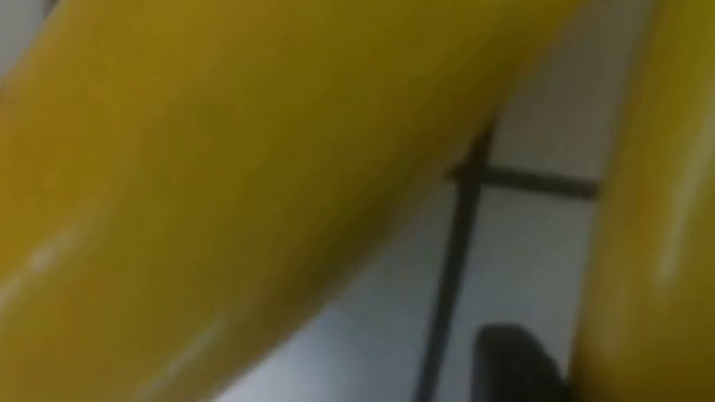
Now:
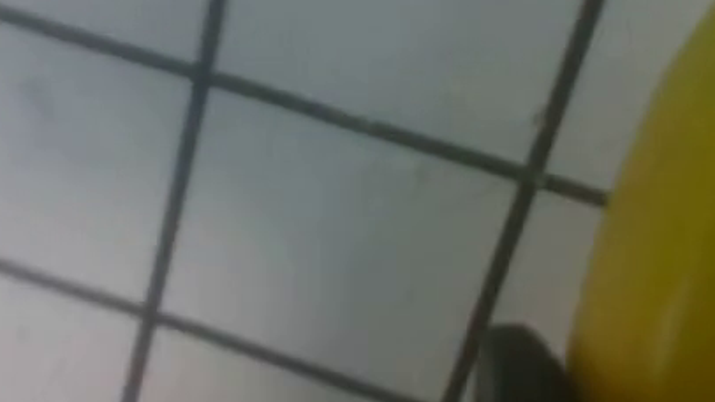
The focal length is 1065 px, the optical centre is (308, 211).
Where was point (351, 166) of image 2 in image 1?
out of view
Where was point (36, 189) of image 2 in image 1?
out of view
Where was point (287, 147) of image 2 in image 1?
out of view
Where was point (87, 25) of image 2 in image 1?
out of view
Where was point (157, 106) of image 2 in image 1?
out of view
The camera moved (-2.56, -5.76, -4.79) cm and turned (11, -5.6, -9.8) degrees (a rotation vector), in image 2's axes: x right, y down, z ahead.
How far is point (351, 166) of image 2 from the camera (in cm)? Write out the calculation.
Match in image 1: out of view, so can't triangulate
Estimated depth ≈ 16.6 cm
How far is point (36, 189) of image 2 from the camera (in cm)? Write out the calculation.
Match in image 1: out of view, so can't triangulate
Estimated depth ≈ 17.8 cm
